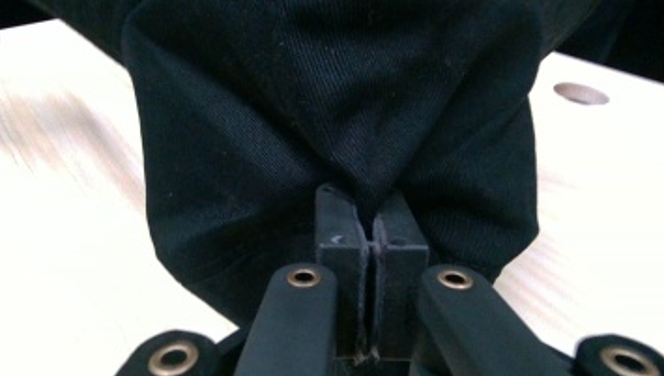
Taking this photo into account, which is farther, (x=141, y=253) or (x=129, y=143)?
(x=129, y=143)

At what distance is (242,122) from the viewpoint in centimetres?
9.3

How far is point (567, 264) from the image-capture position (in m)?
0.237

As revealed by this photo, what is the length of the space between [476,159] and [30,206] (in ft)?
0.921

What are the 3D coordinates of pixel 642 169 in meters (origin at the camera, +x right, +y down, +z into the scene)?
(0.232, -0.014, 0.312)

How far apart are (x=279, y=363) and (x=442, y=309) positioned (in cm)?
2.7

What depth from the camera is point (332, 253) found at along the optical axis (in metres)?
0.077

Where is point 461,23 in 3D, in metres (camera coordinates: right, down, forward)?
(0.027, -0.034, 0.084)

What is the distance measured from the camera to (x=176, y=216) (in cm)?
11.3

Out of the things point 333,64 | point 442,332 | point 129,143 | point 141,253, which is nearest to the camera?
point 442,332

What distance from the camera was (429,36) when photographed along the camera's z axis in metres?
0.085

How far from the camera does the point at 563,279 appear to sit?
229 mm

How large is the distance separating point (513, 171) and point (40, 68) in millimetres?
483

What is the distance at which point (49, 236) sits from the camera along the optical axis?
238 millimetres

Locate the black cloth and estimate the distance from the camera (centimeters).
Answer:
[330, 77], 8.4 centimeters

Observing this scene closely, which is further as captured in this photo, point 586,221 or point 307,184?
point 586,221

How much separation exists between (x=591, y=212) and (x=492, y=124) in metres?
0.222

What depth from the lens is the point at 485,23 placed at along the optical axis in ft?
0.278
